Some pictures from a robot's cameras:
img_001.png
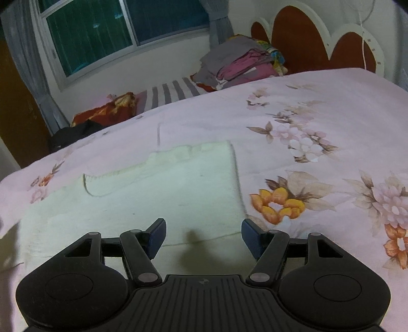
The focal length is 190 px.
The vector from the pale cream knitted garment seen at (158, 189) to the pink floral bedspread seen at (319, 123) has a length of 32 centimetres.
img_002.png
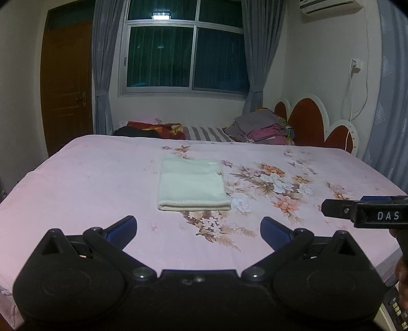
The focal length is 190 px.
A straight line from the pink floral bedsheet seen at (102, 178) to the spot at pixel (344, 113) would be 181 centimetres long.
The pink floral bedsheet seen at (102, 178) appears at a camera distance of 54 centimetres.
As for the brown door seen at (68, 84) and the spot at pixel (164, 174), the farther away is the brown door seen at (68, 84).
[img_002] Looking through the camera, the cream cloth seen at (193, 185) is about 52 centimetres away.
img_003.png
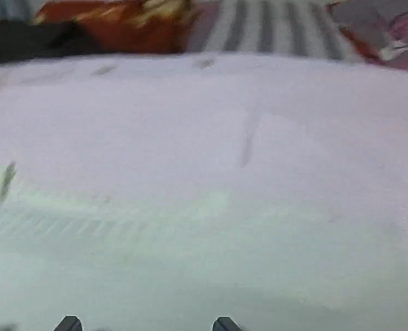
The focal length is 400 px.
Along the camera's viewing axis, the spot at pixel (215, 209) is 24 centimetres out.
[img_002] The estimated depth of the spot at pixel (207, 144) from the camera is 92 centimetres.
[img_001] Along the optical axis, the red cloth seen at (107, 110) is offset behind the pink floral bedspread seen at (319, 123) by 91 centimetres.
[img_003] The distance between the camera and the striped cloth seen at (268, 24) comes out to 140 centimetres.
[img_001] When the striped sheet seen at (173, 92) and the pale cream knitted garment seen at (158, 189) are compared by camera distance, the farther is the striped sheet.
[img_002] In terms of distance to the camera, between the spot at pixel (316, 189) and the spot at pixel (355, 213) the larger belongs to the spot at pixel (316, 189).
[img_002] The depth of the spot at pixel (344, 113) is 124 centimetres.
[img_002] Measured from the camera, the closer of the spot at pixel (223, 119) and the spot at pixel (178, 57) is the spot at pixel (178, 57).
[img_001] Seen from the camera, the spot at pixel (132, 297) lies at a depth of 5 centimetres.
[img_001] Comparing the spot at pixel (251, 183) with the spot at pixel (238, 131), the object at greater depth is the spot at pixel (238, 131).
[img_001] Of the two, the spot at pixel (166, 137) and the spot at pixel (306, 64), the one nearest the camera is the spot at pixel (166, 137).
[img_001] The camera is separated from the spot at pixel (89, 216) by 26 centimetres.
